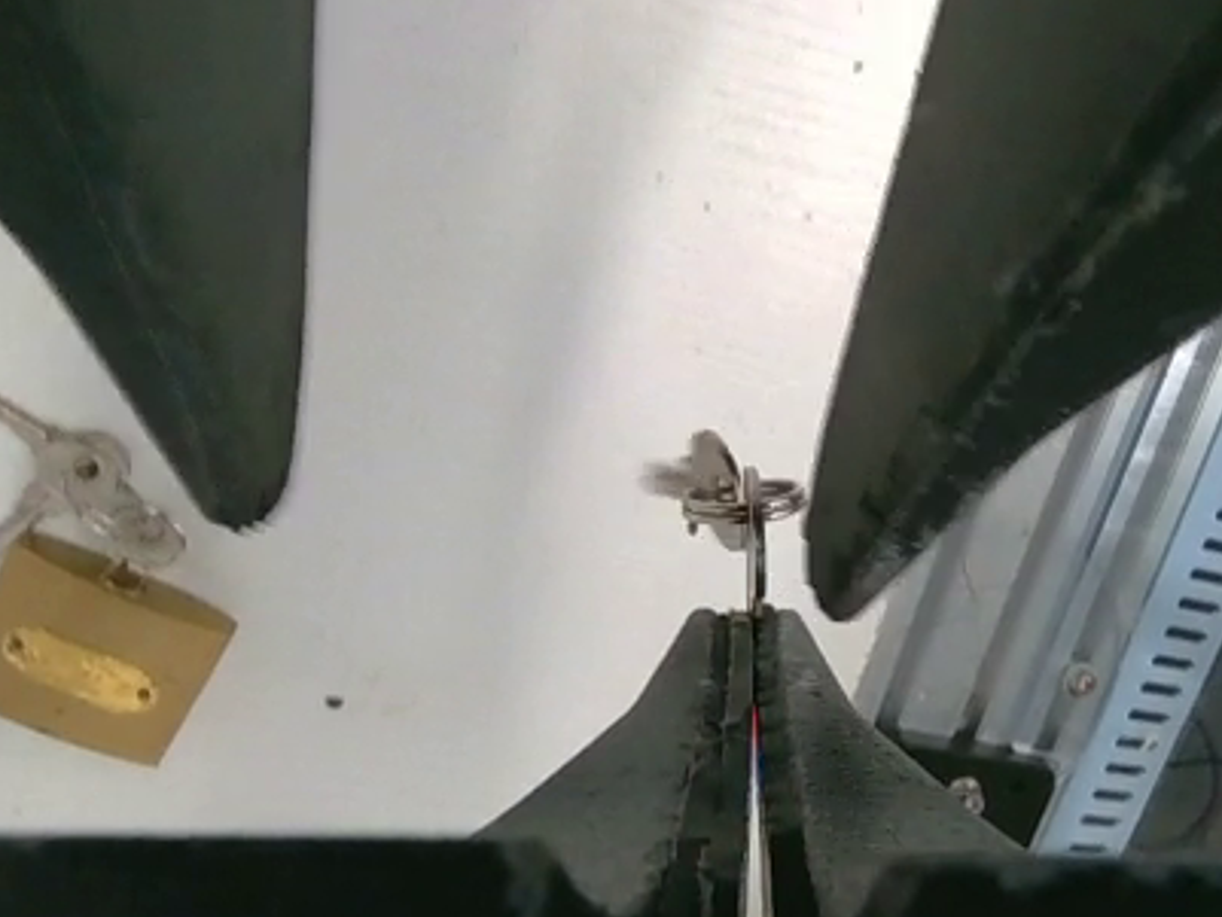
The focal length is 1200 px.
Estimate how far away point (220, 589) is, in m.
0.321
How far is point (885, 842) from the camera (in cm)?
7.7
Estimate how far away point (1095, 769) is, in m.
0.419
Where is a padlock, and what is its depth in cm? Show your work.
Location: (77, 650)
Edges: (48, 733), (129, 570)
Size in pixels = √((129 − 48)² + (733 − 570)²) = 182 px
Real size ≈ 4.6 cm
Depth = focal length × real size ÷ size in pixels = 1200 × 4.6 ÷ 182 = 30.3 cm
